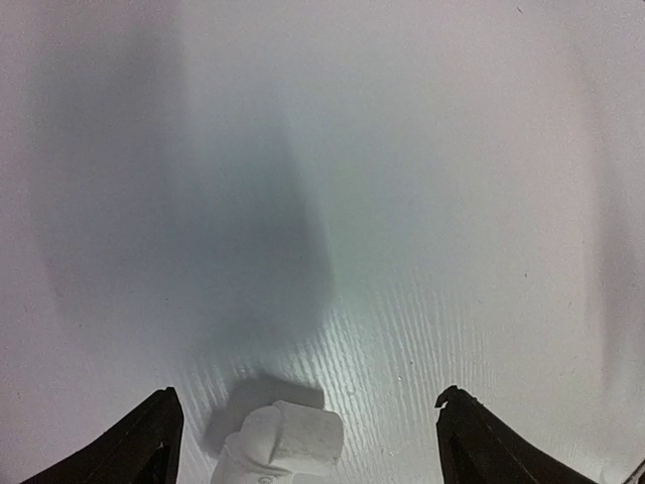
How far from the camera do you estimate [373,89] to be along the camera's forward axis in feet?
0.551

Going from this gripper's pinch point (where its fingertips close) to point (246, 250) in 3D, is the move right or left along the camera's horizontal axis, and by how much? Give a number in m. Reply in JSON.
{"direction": "left", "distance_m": 0.032}

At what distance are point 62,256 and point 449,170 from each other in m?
0.208

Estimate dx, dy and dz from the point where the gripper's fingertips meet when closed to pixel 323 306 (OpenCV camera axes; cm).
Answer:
(0.4, -1.8, 7.1)

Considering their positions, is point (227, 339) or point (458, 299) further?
point (458, 299)

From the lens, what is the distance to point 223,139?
6.03 inches

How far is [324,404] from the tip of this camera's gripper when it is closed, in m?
0.081

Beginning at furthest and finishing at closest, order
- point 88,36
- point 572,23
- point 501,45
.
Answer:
1. point 572,23
2. point 501,45
3. point 88,36

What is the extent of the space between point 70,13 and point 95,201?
0.377ft

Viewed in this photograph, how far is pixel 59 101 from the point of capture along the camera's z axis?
0.134 m

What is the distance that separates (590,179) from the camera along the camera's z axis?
0.207m

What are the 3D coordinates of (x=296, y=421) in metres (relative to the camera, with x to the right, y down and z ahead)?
(-0.008, 0.085, 0.141)

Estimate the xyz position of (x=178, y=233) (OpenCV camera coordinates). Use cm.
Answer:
(-6.2, -0.1, 15.0)

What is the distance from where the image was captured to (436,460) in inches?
7.19

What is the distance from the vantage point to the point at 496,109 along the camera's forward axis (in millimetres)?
185

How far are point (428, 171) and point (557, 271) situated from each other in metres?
0.127

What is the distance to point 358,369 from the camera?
16.9cm

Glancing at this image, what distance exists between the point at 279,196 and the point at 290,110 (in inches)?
1.68

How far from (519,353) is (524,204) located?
9.9cm

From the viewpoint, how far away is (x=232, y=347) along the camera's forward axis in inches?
6.13

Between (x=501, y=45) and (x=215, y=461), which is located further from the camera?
(x=501, y=45)

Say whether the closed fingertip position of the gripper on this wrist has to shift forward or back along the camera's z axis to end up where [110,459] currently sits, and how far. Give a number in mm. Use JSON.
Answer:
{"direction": "back", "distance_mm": 40}

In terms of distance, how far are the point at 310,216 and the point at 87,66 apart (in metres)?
0.143

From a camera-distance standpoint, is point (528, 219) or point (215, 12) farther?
point (528, 219)

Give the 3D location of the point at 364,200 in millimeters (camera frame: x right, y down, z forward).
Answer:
(25, -18, 168)

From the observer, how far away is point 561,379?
20.6 centimetres

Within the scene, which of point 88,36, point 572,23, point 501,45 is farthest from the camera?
point 572,23
